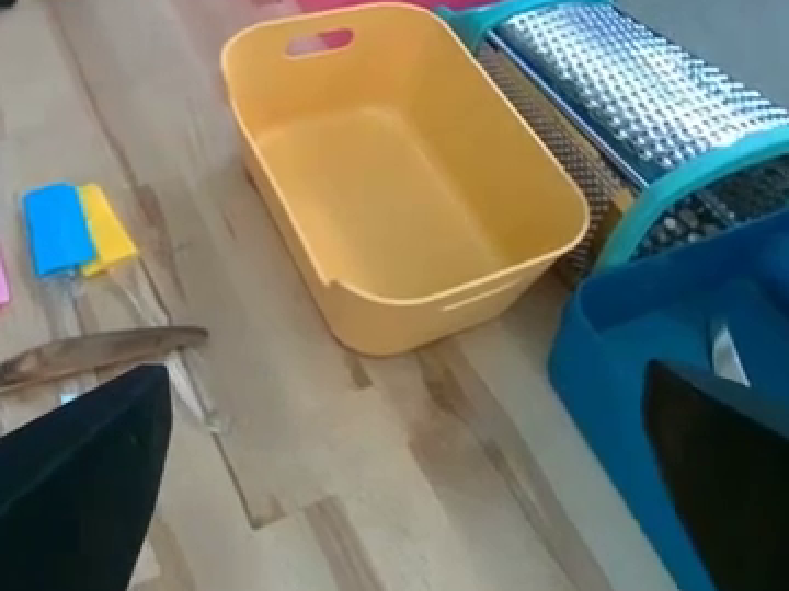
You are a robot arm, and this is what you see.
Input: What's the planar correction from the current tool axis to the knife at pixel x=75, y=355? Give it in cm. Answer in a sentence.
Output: The in-plane displacement from the gripper axis to the knife at pixel x=75, y=355 amounts to 15.5 centimeters left and 11.0 centimeters down.
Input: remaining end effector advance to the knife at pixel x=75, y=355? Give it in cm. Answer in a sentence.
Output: Measured along the approach axis, the fingertips are short of the knife at pixel x=75, y=355 by 23.3 centimeters.
